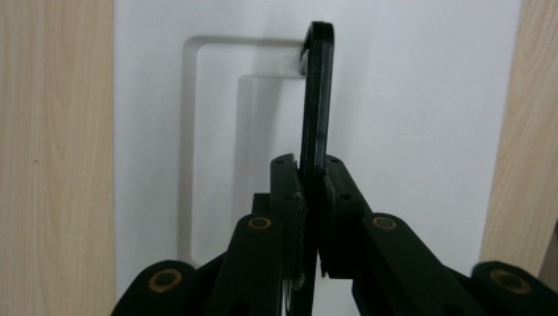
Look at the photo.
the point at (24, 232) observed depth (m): 0.303
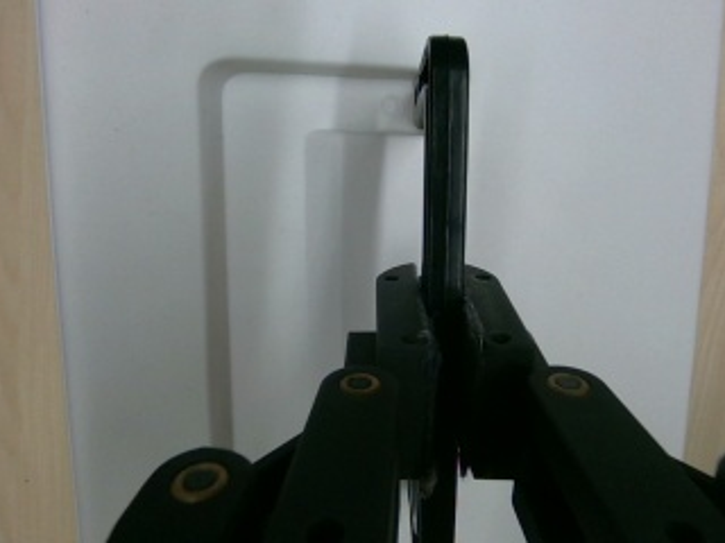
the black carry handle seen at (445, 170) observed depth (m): 0.092
